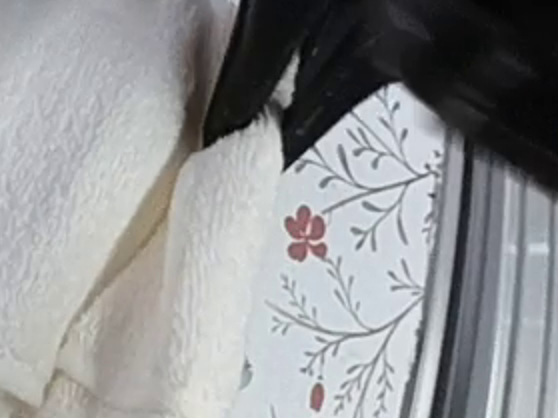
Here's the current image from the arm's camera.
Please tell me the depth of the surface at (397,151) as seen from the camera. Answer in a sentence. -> The distance between the camera and the surface at (397,151) comes out to 0.254 m.
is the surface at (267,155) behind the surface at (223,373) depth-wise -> Yes
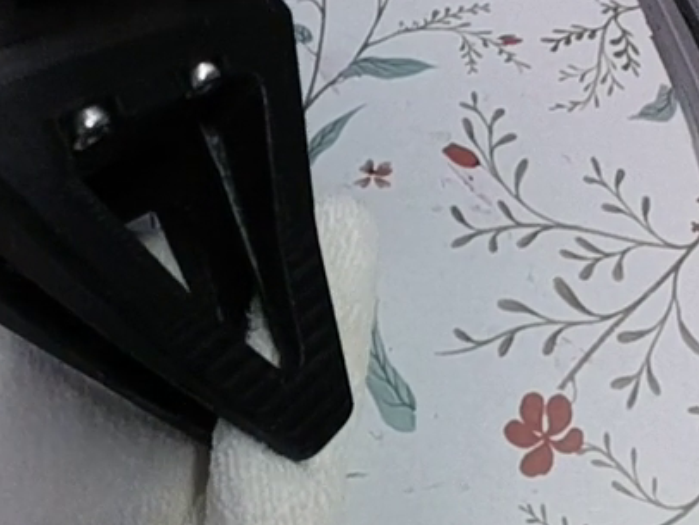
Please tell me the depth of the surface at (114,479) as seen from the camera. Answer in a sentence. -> The distance between the camera and the surface at (114,479) comes out to 0.114 m.
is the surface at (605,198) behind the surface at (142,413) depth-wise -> Yes
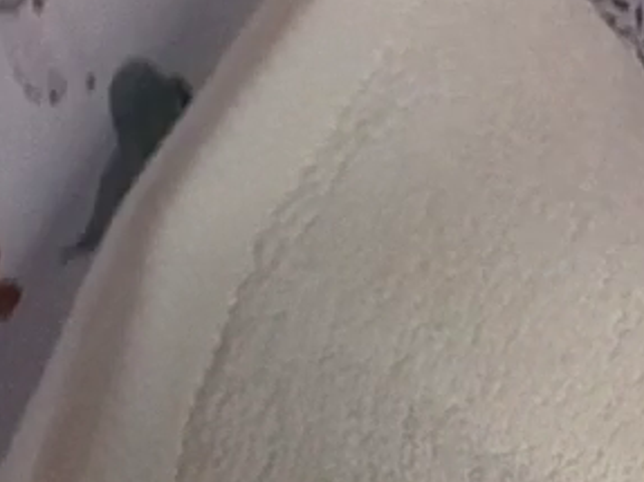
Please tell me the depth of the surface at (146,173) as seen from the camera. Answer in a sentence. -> The distance between the camera and the surface at (146,173) comes out to 0.094 m.
